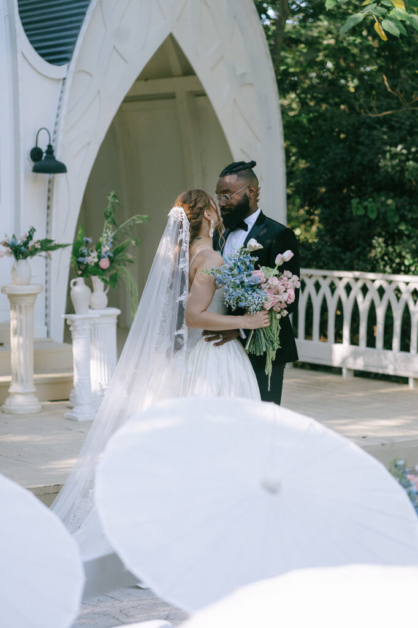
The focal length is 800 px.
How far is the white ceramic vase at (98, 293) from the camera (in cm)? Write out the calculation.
Edge pixels: (97, 276), (96, 310)
Actual size ≈ 28.8 cm
Apparent size = sqrt((97 - 96)^2 + (310 - 276)^2) = 34 px
Depth = focal length * actual size / apparent size = 800 * 28.8 / 34 = 677.6 cm
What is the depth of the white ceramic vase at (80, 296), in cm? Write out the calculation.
Edge pixels: (80, 277), (80, 314)
Actual size ≈ 31.3 cm
Apparent size = 314 - 277 = 37 px
Depth = focal length * actual size / apparent size = 800 * 31.3 / 37 = 676.8 cm
